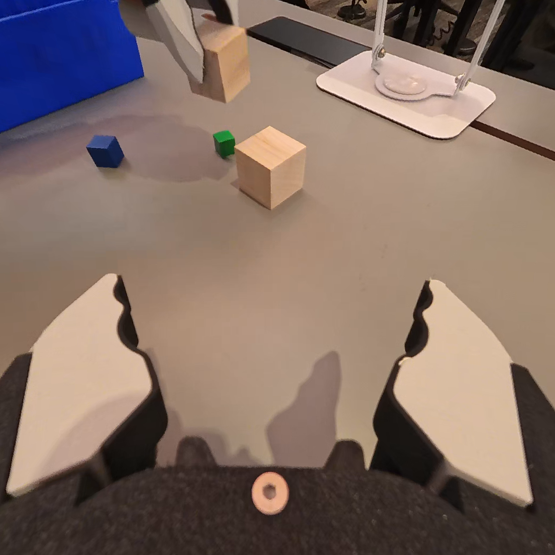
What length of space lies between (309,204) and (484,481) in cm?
29.4

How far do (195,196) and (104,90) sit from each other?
278 millimetres

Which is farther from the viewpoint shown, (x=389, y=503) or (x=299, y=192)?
(x=299, y=192)

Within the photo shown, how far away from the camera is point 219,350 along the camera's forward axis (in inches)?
9.14

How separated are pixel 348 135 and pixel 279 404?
0.344 m

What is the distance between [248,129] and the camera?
15.78 inches

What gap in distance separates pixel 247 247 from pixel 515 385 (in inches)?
9.50

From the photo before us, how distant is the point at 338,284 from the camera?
0.879 ft

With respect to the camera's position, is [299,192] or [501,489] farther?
[299,192]

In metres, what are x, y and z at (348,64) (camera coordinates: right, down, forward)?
(0.113, -0.346, 0.497)

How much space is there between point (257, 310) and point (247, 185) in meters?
0.144

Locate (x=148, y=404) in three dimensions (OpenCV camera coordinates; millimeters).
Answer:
(-29, 29, 66)

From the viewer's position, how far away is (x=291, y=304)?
257 millimetres

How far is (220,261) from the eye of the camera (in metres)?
0.280

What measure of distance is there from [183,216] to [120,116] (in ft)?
0.728

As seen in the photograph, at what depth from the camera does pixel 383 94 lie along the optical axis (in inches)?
17.49

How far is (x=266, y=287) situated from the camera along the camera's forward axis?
265 mm

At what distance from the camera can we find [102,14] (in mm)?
390

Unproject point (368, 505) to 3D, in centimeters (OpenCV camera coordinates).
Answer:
(1.4, 3.7, 4.7)

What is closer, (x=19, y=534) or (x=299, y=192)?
(x=19, y=534)

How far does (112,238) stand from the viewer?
0.964ft
